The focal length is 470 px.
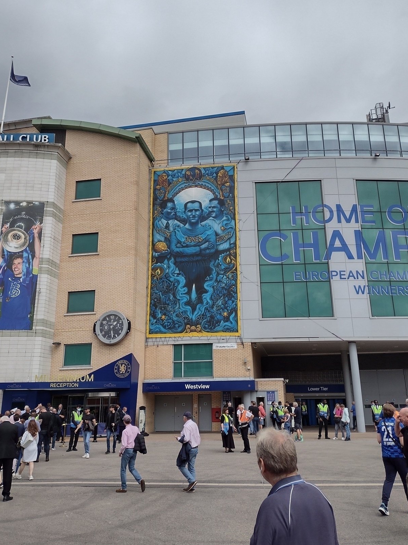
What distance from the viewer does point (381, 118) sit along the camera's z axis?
48.6m

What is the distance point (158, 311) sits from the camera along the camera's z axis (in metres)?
33.8

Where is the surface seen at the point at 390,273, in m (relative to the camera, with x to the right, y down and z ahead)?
(13.43, 0.05, 33.86)

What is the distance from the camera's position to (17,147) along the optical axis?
112 ft

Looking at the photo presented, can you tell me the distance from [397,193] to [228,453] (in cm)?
2554

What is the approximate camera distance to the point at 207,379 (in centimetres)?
3186

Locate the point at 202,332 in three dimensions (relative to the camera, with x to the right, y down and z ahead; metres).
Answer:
(-0.12, 4.21, 32.96)

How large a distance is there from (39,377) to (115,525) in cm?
2377

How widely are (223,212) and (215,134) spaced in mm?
7587

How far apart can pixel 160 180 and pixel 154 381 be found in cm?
1529

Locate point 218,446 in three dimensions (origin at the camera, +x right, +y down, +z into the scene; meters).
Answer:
(0.68, 8.12, 22.06)

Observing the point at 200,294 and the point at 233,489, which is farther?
the point at 200,294

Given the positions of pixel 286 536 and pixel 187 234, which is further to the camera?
pixel 187 234

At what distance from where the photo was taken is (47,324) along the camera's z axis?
31.4 meters

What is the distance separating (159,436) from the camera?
95.9 ft

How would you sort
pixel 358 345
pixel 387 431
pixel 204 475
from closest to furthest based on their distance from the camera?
pixel 387 431
pixel 204 475
pixel 358 345

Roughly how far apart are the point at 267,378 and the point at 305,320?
497 cm

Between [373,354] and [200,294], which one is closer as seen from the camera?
[200,294]

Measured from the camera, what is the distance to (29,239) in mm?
32495

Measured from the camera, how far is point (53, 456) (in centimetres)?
1890

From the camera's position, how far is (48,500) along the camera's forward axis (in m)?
10.1

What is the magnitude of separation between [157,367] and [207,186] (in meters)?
14.1

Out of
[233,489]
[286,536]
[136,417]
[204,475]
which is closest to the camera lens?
[286,536]
